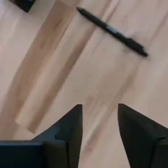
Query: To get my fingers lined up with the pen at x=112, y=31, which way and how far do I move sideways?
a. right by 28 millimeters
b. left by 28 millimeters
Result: a
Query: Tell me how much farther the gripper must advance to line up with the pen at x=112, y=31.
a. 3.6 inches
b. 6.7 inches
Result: b
